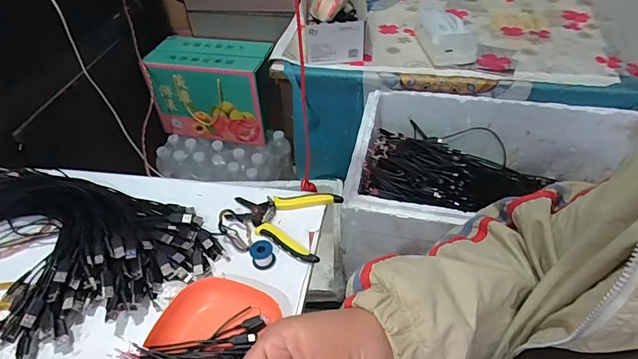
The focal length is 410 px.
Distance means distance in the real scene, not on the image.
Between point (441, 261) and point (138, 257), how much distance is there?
36.7 centimetres

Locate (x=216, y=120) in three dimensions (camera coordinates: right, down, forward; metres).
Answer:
(-0.281, -0.160, 1.124)

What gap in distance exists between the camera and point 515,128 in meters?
0.843

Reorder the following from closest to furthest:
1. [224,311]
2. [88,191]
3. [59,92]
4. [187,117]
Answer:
[224,311], [88,191], [59,92], [187,117]

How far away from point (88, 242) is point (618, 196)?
54.9cm

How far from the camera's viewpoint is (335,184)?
1.050 m

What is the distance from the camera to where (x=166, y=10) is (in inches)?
43.79

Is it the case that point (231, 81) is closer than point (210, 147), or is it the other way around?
point (231, 81)

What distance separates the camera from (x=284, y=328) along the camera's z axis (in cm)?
26.7

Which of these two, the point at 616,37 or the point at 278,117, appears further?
the point at 278,117

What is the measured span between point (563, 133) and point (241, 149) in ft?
2.520

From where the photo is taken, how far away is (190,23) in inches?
44.16

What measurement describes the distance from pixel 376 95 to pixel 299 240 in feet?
1.315

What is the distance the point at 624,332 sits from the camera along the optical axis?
0.686 feet

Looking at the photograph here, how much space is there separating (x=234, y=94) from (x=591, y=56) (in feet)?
2.595

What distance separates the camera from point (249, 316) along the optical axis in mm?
486

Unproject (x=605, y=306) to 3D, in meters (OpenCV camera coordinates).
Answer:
(0.139, 0.062, 0.207)

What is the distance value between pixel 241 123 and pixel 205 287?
26.80 inches

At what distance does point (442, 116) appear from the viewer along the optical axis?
85.7cm

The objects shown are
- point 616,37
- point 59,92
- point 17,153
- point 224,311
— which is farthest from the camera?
point 616,37

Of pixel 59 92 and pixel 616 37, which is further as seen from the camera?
pixel 616 37

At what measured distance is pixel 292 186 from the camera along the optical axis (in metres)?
1.053

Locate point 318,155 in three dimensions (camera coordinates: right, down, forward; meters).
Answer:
(-0.002, -0.059, 1.029)
